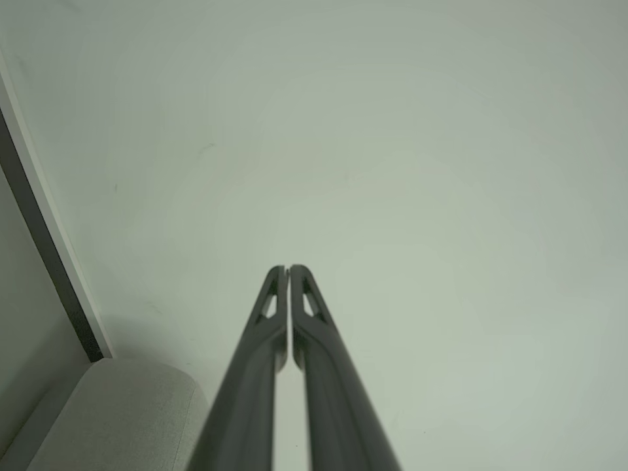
1. Check whether the distance from the camera to the spot at (619, 246) is below 160 centimetres.
yes
2. Give me the range from the camera to the spot at (222, 339). I need it in centimetres. Leave out the unit.
75.5
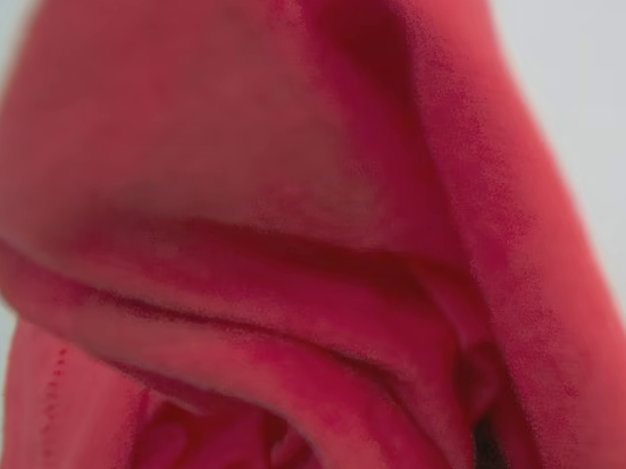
3. Check whether the distance from the camera to the spot at (544, 64) is below 83 centimetres.
yes
4. Give me the range from the camera to the spot at (615, 14). I need it in centimetres. Leave out the unit.
42.7
